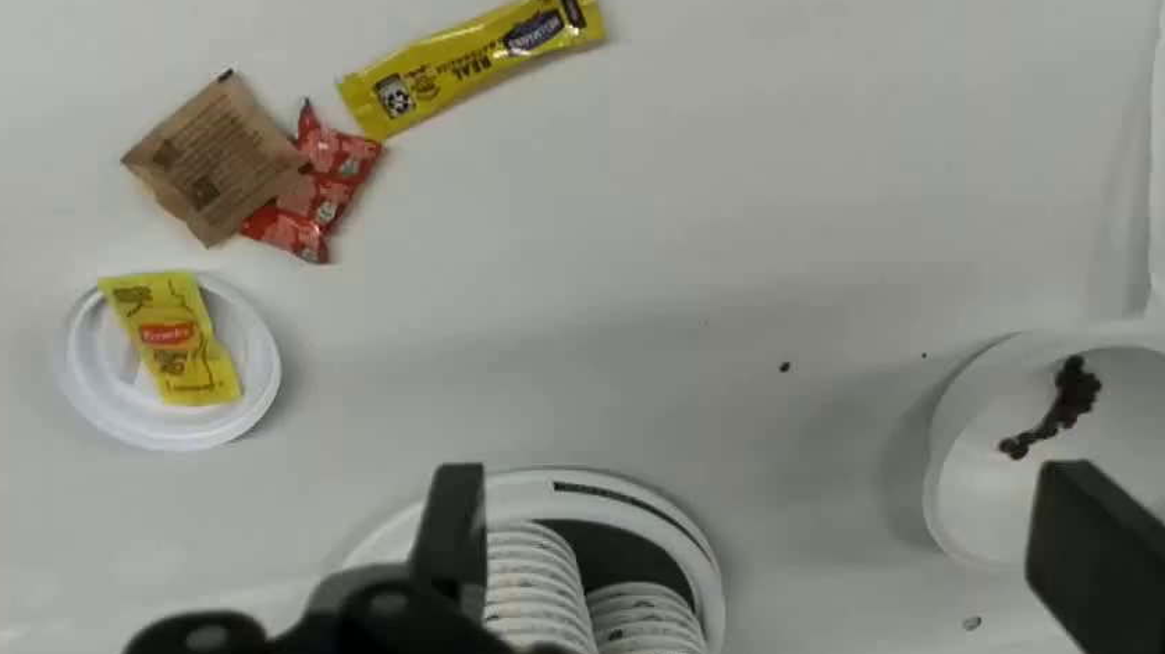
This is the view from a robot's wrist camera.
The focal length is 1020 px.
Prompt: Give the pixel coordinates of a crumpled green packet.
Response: Not in frame

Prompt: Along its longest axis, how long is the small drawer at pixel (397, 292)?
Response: Small drawer not found

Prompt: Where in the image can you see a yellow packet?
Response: (473, 53)

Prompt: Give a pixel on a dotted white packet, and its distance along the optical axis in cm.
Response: Dotted white packet not visible

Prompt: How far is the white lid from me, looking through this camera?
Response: About 45.9 centimeters

